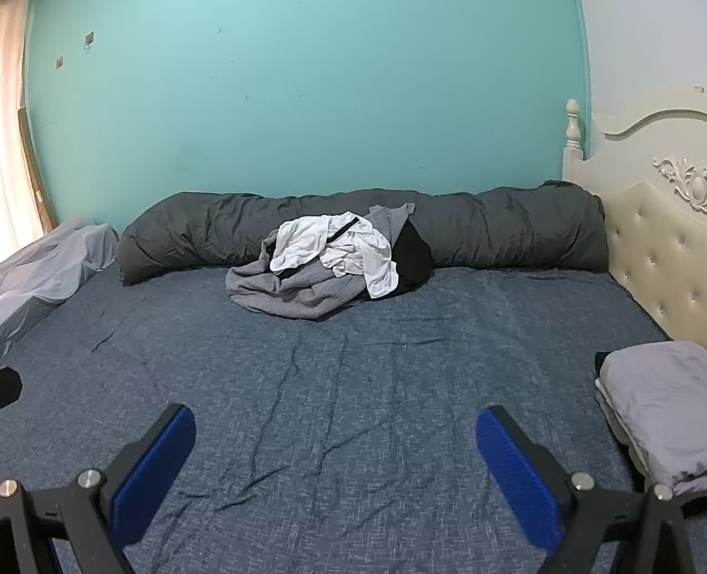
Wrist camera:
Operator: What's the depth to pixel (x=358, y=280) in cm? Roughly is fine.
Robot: 80 centimetres
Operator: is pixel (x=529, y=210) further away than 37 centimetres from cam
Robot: yep
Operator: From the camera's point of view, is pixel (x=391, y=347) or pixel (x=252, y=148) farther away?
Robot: pixel (x=252, y=148)
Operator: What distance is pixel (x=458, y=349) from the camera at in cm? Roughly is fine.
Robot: 62 centimetres
